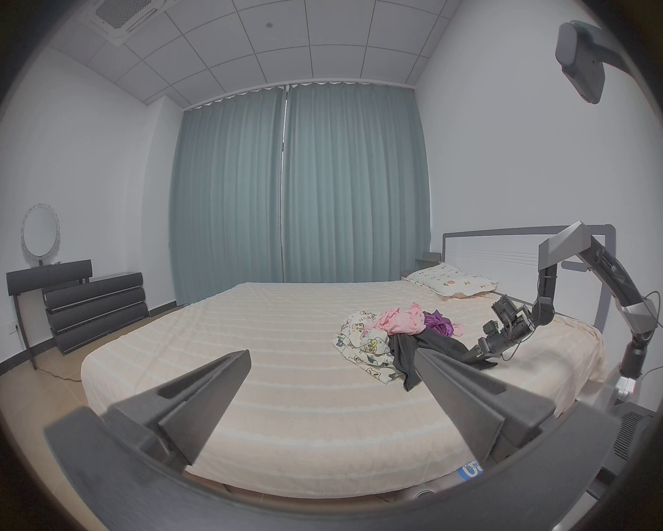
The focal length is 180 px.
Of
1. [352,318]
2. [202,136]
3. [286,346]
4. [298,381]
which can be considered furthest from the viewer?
[202,136]

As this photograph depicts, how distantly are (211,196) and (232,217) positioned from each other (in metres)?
0.41

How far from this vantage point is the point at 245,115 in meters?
1.73

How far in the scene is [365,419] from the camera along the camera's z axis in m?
0.29

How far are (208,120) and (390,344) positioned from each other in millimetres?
3123

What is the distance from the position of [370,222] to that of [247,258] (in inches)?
56.60

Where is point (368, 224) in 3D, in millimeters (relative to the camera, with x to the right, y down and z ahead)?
(418, -443, 1903)

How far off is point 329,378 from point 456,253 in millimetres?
1541

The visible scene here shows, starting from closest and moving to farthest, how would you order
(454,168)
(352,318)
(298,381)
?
1. (298,381)
2. (352,318)
3. (454,168)

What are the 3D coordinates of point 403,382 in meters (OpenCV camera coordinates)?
(0.182, 0.290, 0.377)

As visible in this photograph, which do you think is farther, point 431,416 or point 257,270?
point 257,270

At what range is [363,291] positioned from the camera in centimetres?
131.7

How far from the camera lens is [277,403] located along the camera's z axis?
1.068 feet

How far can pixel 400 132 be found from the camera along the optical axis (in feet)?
5.80

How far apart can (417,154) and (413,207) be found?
26.03 inches

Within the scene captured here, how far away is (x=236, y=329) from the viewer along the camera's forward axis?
0.67 m

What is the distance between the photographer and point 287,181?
1843mm

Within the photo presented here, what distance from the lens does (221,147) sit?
178.0 cm

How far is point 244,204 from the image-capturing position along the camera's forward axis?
1871 millimetres

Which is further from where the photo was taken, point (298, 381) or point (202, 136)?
point (202, 136)

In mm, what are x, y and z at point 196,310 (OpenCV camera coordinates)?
(-753, 254, 848)

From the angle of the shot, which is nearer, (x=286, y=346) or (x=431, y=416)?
(x=431, y=416)

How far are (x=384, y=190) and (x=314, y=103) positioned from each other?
141.5cm
